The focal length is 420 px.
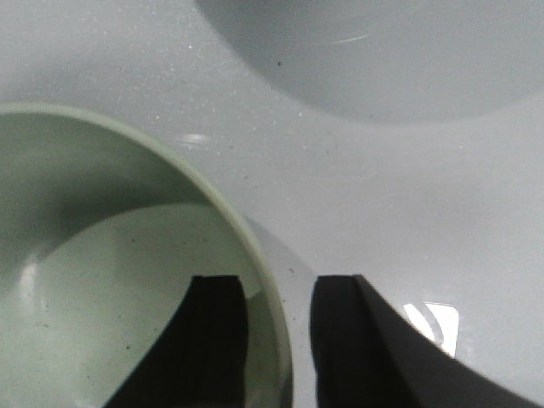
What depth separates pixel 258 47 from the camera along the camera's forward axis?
15.7cm

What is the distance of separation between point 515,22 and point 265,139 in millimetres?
95

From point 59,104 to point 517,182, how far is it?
0.173 metres

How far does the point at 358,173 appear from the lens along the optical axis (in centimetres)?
15.7

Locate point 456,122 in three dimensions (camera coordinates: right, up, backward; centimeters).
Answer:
(6.5, 2.9, -15.1)

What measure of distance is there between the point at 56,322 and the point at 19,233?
3.9cm

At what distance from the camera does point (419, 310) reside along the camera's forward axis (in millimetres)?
158

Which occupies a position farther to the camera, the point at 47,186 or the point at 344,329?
the point at 47,186

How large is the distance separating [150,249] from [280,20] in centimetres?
9.8

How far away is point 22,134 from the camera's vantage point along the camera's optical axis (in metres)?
0.128

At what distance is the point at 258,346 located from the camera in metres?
0.144

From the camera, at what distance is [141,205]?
15.6 cm

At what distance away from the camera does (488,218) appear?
0.153 m

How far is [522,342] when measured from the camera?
15.5cm

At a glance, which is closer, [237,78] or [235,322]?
[235,322]

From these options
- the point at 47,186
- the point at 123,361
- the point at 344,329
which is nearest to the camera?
the point at 344,329

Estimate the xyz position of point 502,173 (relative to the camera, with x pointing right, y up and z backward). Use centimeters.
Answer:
(8.1, 1.1, -15.1)

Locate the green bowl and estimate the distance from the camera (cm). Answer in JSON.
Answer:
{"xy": [98, 254], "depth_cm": 16.3}
